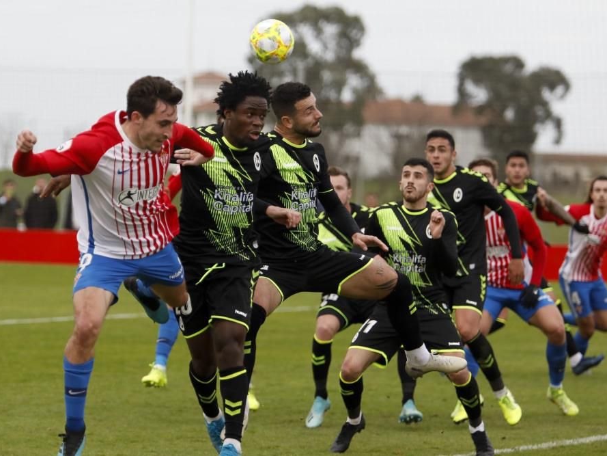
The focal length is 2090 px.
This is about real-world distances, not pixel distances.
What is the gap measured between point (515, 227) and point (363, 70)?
39128 millimetres

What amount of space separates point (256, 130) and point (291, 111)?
140 centimetres

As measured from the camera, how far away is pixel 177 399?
19.2 metres

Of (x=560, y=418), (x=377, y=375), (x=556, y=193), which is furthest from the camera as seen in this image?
(x=556, y=193)

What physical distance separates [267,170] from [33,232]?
114ft

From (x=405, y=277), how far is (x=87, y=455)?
8.60 ft

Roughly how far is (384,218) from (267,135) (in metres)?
1.39

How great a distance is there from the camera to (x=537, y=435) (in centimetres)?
1645

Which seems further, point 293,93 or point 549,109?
point 549,109

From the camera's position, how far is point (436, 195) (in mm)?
18030

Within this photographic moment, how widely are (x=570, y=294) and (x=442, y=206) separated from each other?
7.30 m

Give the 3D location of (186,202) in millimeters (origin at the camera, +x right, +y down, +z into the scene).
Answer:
(-795, -177, 14219)

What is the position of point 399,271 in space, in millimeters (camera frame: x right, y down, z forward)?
(737, 329, 15976)

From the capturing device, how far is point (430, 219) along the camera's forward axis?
51.7 ft

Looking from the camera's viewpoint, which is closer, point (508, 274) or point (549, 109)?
point (508, 274)

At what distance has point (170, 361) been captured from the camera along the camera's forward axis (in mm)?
23923

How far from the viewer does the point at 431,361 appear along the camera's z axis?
48.5ft

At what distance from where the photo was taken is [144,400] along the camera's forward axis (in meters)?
19.1

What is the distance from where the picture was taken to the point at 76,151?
12.1m

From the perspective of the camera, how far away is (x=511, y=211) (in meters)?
18.2

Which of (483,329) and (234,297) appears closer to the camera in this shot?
(234,297)

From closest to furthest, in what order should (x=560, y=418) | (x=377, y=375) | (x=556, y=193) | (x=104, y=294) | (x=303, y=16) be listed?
(x=104, y=294), (x=560, y=418), (x=377, y=375), (x=556, y=193), (x=303, y=16)

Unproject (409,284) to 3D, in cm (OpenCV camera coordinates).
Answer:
(76, 40, 1498)
